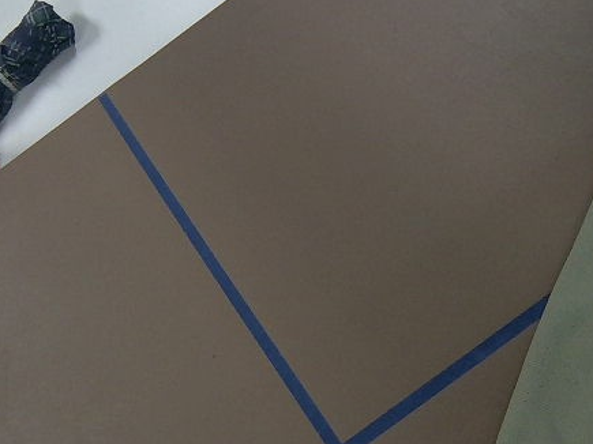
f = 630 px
Would you say the spot at (495,198) or the folded umbrella near (4,67) is farther from the camera?
Answer:
folded umbrella near (4,67)
What's the range from the camera to the spot at (143,379) (centimeters)? Number only.
Answer:
49.3
I'd like the distance from the camera to the spot at (111,14). In centimeters, please. Number only.
Answer:
79.4
Please report the distance between the lens and the spot at (221,392). In centimeters, please. Number only.
Answer:
47.5
What is the depth value of the spot at (352,173) (centimeters)? Number only.
Answer:
52.0
